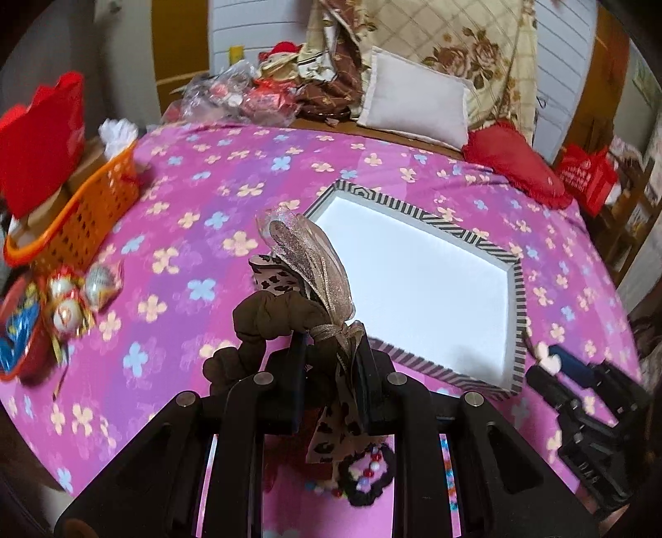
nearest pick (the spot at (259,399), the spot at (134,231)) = spot at (259,399)
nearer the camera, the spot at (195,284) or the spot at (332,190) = spot at (195,284)
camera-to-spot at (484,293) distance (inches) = 13
